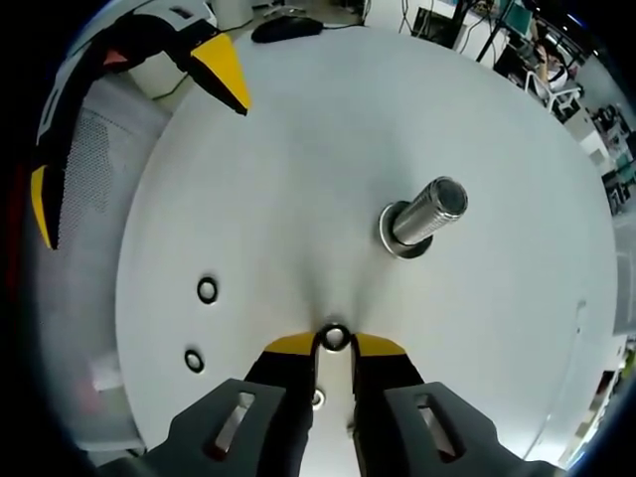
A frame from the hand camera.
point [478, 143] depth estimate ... 6.1 inches.
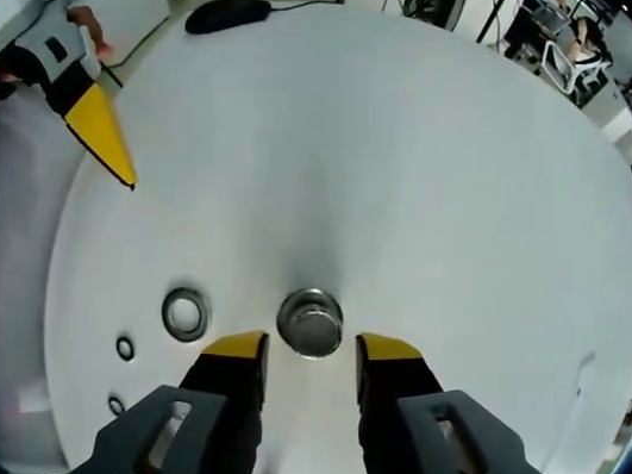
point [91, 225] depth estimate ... 5.7 inches.
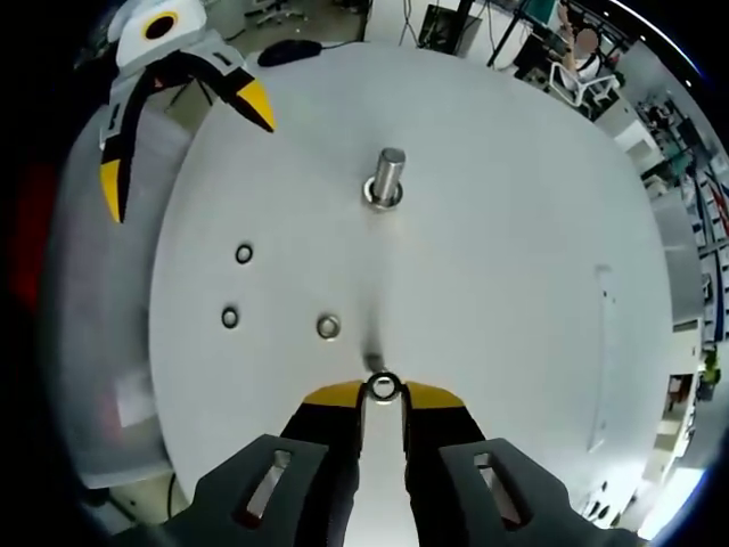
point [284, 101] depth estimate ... 9.4 inches.
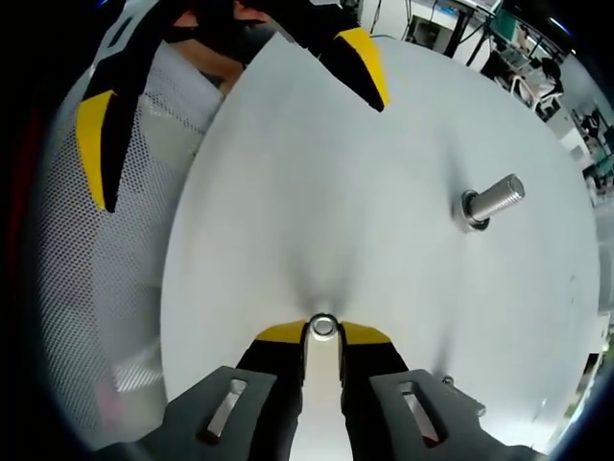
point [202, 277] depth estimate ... 5.2 inches.
